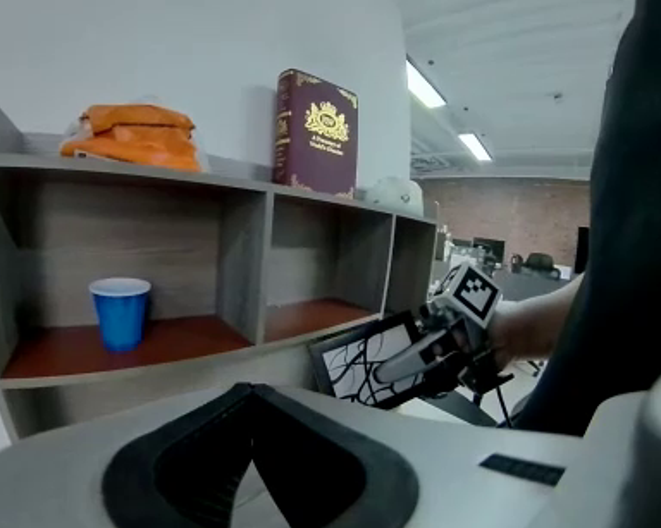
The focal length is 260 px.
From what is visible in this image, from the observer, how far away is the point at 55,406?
0.22 meters

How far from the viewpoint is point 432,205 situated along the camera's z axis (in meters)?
0.74

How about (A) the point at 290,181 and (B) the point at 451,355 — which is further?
(A) the point at 290,181

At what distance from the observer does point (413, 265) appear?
790mm

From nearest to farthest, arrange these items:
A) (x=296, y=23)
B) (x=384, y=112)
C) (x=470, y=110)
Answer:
(x=296, y=23)
(x=384, y=112)
(x=470, y=110)

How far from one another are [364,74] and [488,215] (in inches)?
196.14

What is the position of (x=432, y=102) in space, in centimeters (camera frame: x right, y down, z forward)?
(105.1, -149.7, 230.0)

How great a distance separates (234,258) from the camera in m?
0.37

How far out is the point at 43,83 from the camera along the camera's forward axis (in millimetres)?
158

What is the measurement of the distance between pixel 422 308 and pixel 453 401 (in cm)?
97.0

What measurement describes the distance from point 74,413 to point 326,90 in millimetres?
721

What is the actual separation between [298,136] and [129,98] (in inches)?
10.91

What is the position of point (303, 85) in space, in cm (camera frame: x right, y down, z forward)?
(-3.0, -31.8, 41.1)

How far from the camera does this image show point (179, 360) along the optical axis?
0.834 feet

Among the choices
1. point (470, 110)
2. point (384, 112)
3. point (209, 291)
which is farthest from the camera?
point (470, 110)

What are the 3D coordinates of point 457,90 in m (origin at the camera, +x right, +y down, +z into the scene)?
(1.590, -1.960, 2.740)

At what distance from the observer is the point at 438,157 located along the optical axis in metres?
4.53

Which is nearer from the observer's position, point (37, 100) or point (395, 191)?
point (37, 100)

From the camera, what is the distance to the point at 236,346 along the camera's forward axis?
12.71 inches

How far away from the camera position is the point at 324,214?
0.59 m

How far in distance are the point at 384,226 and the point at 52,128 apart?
601mm

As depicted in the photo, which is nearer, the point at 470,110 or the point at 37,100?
the point at 37,100

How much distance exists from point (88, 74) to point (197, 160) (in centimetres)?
22.3
